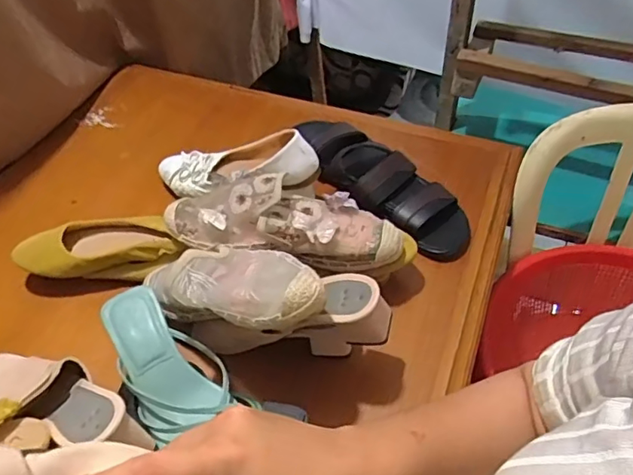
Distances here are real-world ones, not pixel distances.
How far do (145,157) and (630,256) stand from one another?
84.0 centimetres

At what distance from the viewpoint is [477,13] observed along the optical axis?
41.02 inches

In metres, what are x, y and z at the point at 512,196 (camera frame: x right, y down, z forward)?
(0.307, -0.064, 0.838)

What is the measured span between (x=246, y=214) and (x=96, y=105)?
514 mm

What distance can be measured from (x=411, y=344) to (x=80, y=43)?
792 mm

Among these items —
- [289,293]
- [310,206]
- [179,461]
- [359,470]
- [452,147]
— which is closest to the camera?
[179,461]

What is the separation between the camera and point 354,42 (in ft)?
3.91

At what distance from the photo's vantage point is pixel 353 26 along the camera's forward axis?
1175 millimetres

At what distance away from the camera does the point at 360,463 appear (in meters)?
0.30

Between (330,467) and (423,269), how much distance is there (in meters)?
0.47

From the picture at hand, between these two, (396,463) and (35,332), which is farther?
(35,332)

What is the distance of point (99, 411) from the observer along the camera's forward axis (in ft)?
1.61

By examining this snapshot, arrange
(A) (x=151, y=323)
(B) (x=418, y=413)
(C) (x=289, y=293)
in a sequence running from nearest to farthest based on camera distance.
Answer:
(B) (x=418, y=413) → (C) (x=289, y=293) → (A) (x=151, y=323)

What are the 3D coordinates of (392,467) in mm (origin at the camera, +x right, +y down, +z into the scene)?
(44, 132, 312)

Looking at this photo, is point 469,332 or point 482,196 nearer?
point 469,332

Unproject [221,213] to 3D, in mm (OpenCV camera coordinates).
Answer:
(-113, -29, 669)

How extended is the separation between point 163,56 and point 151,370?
2.457 ft

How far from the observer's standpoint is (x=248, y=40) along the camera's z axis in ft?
3.92

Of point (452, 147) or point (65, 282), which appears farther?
point (452, 147)

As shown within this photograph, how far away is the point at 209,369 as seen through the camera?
64.1cm

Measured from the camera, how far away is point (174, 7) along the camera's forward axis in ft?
3.36

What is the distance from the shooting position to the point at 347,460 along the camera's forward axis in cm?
29.7

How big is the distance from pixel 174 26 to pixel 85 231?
1.634ft
